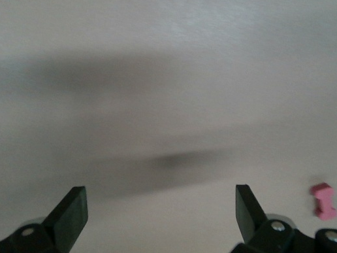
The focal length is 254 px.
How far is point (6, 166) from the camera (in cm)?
19.7
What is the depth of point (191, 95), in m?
0.202
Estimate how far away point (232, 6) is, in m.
0.192
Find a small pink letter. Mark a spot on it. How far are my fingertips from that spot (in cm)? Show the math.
Where the fingertips would meet: pixel (161, 189), depth ≈ 16.4 cm
Small pink letter: pixel (323, 200), depth ≈ 22.7 cm
Forward = object depth − fingertip depth = 22.7 − 16.4 = 6.3 cm
Right of the fingertips ≈ 14.3 cm
Down from the fingertips ≈ 3.4 cm
Straight-line distance = √(forward² + right² + down²) = √(6.3² + 14.3² + 3.4²) = 16.0 cm
